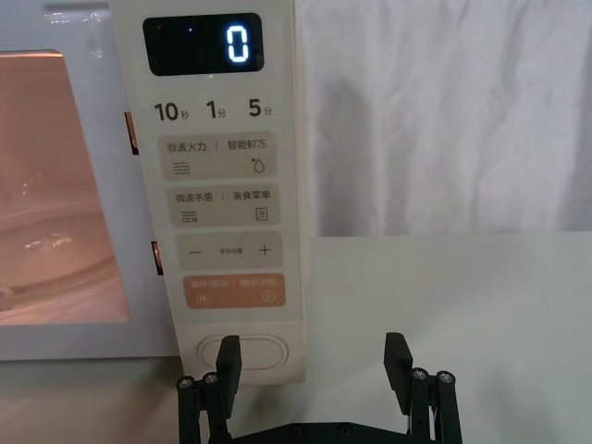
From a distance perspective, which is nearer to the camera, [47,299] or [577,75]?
[47,299]

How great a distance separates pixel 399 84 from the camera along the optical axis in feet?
1.610

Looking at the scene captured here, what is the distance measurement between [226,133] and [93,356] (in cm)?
20.6

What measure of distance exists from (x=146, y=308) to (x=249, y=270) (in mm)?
69

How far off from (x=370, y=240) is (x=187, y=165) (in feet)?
1.079

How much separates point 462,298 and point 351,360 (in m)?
0.141

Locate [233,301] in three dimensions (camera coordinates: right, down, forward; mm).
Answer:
(-37, 46, 216)

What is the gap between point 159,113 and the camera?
175mm

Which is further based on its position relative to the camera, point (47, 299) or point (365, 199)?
point (365, 199)

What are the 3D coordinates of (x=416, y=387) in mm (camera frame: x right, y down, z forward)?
(47, 64, 141)

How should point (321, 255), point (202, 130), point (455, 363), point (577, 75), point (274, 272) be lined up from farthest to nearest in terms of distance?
point (577, 75)
point (321, 255)
point (455, 363)
point (274, 272)
point (202, 130)

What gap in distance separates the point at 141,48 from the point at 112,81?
2.1 cm

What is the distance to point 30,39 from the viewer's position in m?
0.163

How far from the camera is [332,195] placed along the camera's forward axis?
0.558 meters

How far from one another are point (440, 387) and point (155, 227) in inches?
6.17

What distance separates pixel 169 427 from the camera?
230 millimetres

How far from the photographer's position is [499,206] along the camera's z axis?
1.797ft

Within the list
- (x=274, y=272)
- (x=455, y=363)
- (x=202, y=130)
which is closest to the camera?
(x=202, y=130)

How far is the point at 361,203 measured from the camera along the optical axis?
560 millimetres

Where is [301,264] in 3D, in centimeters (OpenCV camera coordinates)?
(0.3, 2.3, 20.8)

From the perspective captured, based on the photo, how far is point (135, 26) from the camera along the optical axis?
160 millimetres

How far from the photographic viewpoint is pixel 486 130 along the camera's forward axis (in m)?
0.507

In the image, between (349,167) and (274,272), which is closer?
(274,272)
